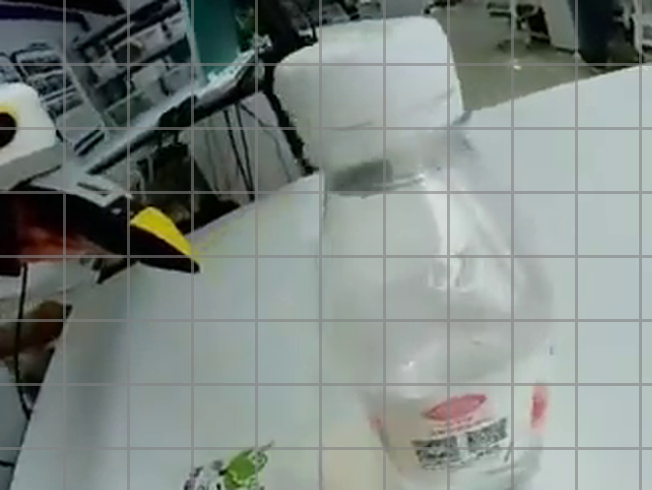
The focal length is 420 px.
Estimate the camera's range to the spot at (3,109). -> I'd say 17.6 centimeters.
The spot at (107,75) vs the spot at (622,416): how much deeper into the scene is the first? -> It's 377.6 centimeters deeper.
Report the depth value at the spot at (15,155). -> The camera is 19.6 centimeters from the spot at (15,155).
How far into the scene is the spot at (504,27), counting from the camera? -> It's roughly 389.5 centimeters from the lens.
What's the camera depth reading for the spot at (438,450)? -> About 9.0 centimeters.
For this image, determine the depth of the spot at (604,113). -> The depth is 40.4 centimeters.
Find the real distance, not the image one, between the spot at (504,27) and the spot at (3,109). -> They're about 489.1 centimeters apart.
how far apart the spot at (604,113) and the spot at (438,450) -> roughly 48.5 centimeters
